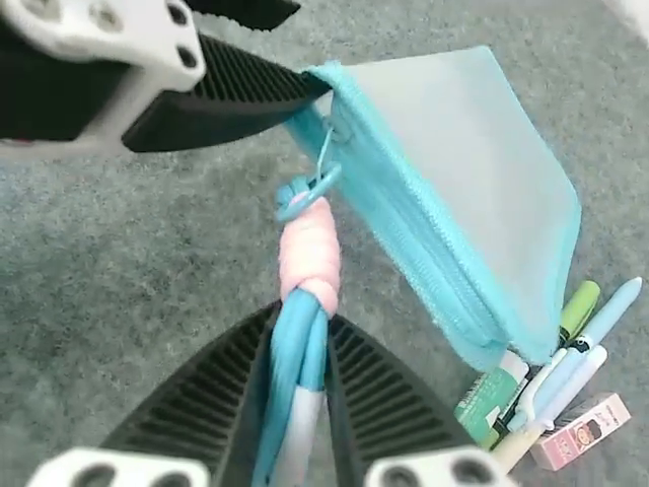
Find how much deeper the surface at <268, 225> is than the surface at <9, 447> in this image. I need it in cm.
6.2
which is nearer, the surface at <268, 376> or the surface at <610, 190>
surface at <268, 376>
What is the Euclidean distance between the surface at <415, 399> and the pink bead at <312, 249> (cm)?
5.1
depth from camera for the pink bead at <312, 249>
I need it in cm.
12.8
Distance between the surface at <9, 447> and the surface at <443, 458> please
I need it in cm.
21.0
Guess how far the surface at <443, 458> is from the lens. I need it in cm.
7.7
